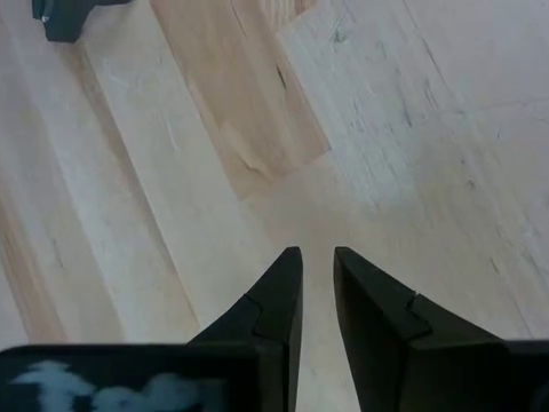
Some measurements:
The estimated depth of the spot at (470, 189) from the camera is 11 cm.
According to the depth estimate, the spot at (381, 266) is 13 cm from the camera.
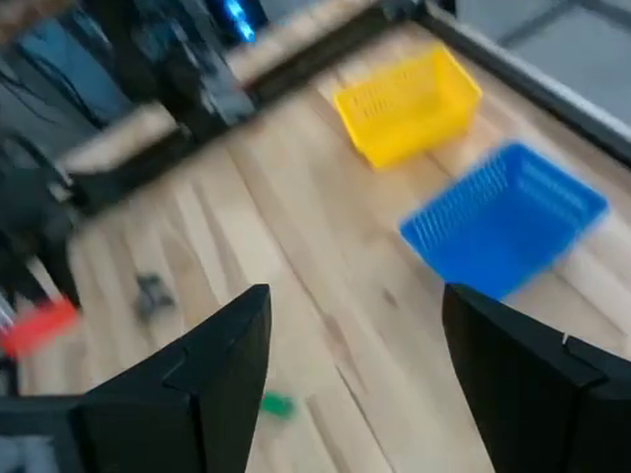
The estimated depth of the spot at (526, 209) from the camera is 44 cm.
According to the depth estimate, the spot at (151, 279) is 54 cm from the camera.
